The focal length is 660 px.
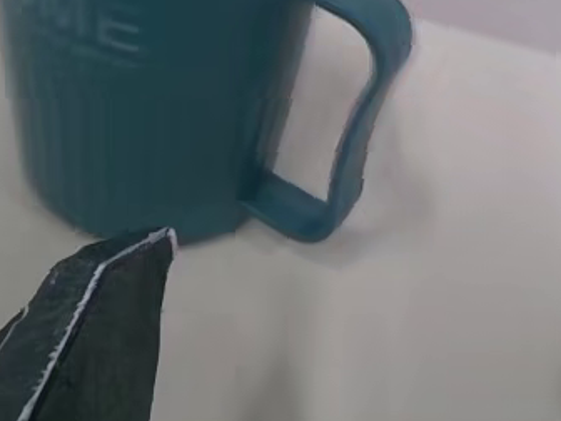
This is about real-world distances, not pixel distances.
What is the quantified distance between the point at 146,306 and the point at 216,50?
66 mm

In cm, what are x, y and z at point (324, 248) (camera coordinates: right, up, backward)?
(1.3, -1.1, -19.1)

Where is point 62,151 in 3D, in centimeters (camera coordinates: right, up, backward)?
(-5.0, 1.4, -15.5)

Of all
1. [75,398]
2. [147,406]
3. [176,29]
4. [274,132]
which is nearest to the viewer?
[75,398]

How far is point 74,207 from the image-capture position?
16.8cm

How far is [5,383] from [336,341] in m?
0.116

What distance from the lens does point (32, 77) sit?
145mm

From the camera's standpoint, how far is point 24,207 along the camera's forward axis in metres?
0.183

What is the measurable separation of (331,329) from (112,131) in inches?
2.92

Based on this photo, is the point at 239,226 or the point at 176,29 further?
the point at 239,226

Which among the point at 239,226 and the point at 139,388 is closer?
the point at 139,388

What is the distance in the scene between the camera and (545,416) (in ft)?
0.523

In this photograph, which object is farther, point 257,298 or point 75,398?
point 257,298

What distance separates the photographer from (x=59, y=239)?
0.585 feet

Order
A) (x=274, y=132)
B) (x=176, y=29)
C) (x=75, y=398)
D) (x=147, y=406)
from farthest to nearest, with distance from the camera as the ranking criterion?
(x=274, y=132) > (x=176, y=29) > (x=147, y=406) > (x=75, y=398)

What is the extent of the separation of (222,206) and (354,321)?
46mm

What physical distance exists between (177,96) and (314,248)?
6.8cm

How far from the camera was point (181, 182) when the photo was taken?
0.161 m

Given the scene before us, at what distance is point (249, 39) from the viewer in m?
0.139

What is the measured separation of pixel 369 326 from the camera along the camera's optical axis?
0.576ft

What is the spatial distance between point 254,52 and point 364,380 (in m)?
0.084

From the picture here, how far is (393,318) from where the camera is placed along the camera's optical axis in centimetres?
17.8

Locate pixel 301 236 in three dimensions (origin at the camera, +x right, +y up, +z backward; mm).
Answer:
(6, -7, -178)
